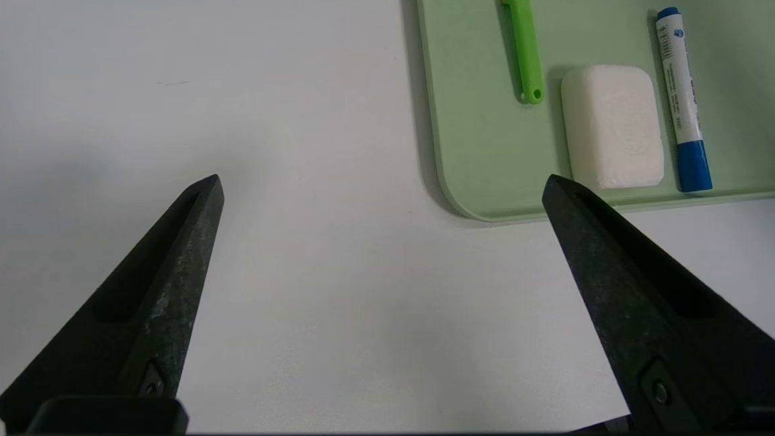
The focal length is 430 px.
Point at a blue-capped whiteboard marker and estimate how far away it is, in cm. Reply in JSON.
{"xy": [693, 169], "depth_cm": 32.2}
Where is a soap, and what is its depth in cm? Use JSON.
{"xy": [607, 91], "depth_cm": 28.8}
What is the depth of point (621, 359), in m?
0.088
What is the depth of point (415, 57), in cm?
28.2
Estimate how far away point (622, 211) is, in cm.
30.8
